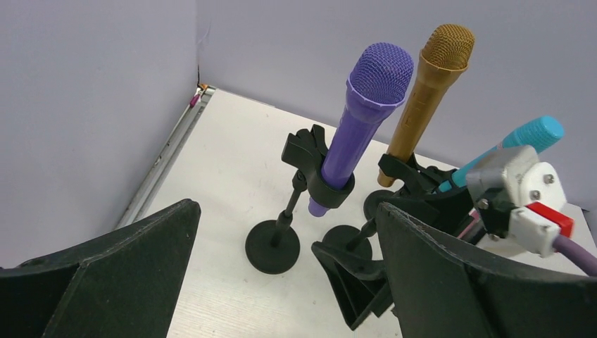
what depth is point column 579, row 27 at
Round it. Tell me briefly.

About 21 inches.

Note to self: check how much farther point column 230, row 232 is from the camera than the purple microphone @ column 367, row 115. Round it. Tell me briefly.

Around 15 inches deeper.

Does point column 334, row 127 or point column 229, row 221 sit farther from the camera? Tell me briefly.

Point column 334, row 127 is the more distant one.

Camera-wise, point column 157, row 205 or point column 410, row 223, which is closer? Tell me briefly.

Point column 410, row 223 is nearer the lens.

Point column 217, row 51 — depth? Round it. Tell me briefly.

Approximately 29 inches.

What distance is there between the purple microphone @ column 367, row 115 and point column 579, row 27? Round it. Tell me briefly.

roughly 22 inches

